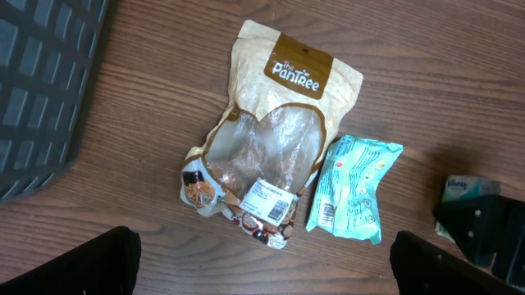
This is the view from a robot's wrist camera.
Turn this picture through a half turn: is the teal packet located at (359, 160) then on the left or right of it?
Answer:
left
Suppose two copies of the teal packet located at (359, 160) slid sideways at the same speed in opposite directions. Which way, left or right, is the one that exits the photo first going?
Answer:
right
